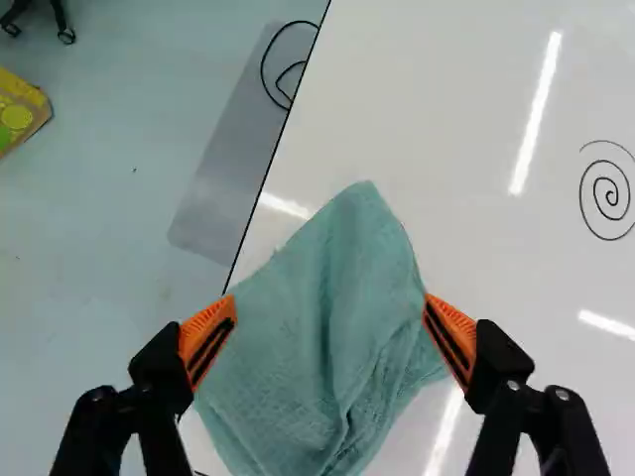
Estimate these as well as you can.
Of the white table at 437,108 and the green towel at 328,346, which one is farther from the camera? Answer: The white table.
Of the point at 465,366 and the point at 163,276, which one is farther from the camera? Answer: The point at 163,276.
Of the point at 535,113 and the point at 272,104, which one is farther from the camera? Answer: The point at 272,104.
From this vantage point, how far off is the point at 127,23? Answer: About 1.127 m.
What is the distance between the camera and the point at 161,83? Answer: About 1.087 m.
